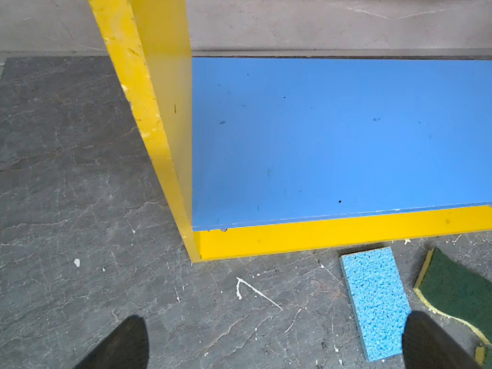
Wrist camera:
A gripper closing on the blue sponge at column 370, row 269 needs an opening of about 0.074 metres.
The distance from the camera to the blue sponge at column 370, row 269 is 0.435 metres.
